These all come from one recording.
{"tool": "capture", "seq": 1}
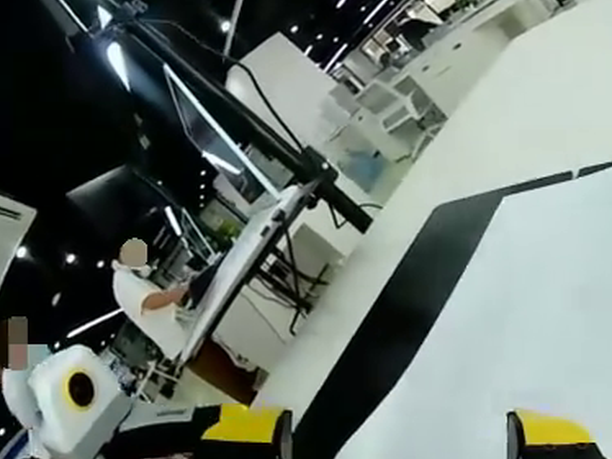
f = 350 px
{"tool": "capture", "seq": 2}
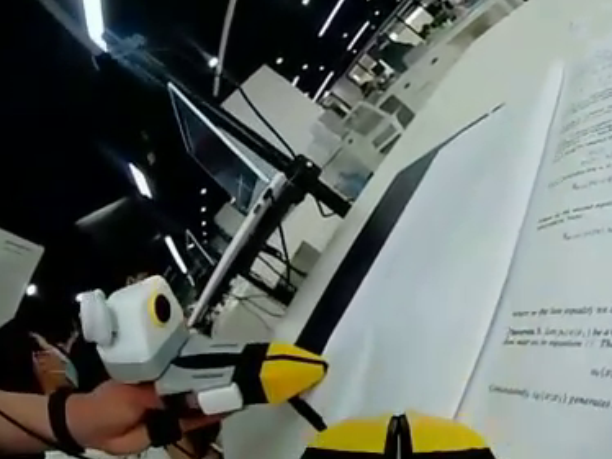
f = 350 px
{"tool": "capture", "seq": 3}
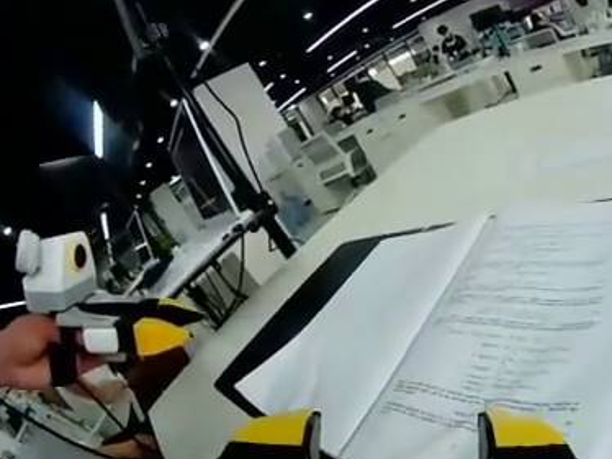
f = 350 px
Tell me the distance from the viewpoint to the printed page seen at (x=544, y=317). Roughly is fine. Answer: 0.2 metres
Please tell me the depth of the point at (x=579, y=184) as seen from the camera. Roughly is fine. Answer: 0.3 metres
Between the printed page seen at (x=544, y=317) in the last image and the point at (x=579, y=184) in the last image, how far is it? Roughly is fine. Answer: 0.2 metres
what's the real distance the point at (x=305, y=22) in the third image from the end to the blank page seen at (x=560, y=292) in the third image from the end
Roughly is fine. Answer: 5.7 metres
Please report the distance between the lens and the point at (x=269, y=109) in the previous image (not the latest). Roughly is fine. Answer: 4.6 metres
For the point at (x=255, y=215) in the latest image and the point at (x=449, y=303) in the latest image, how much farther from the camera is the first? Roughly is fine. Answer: 0.4 metres
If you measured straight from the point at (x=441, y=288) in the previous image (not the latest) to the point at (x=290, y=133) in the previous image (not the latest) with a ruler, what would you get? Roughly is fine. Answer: 4.6 metres
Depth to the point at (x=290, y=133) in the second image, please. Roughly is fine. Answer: 4.5 metres
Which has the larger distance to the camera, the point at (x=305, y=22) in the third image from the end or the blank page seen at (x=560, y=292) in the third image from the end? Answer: the point at (x=305, y=22) in the third image from the end
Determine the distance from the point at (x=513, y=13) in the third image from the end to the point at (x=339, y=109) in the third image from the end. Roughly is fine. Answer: 2.1 metres
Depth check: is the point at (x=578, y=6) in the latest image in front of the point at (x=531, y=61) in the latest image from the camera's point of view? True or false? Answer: false
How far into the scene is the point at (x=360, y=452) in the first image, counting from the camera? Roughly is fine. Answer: 0.2 metres
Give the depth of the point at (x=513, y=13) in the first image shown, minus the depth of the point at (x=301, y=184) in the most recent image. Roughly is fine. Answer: -1.7 metres
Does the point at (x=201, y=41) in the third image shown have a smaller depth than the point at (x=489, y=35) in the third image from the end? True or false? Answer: false
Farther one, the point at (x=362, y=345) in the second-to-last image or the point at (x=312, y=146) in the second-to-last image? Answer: the point at (x=312, y=146) in the second-to-last image
